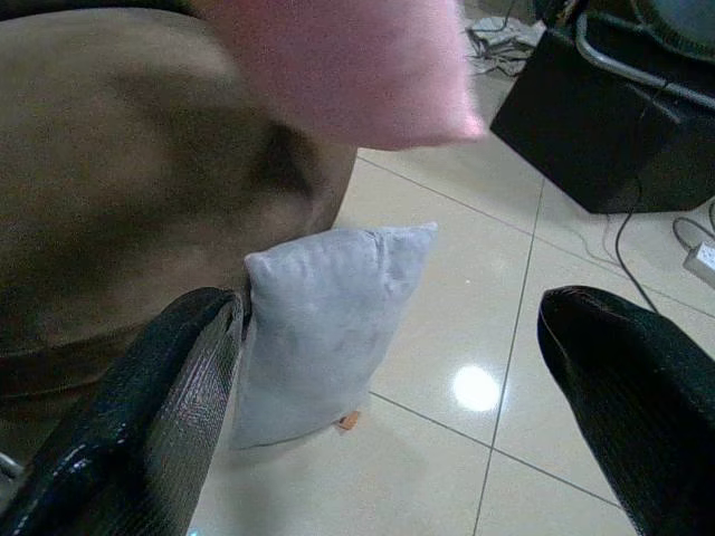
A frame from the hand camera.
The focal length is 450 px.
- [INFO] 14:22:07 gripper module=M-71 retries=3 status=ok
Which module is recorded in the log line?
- The module recorded in the log line is M-71.
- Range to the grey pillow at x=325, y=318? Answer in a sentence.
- In camera coordinates, the grey pillow at x=325, y=318 has a depth of 51.4 centimeters.
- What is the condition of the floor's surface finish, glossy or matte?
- Glossy and reflective
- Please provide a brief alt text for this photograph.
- A view between two dark gripper fingers shows cushions near a brown upholstered surface in a room with a tiled floor.
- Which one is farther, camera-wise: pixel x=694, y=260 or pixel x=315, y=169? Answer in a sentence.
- Comparing how far pixel x=694, y=260 and pixel x=315, y=169 are from the camera, the farther is pixel x=694, y=260.
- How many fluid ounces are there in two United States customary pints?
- 32 fluid ounces
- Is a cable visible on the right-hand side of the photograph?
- Yes, a dark cable is visible on the right-hand side.
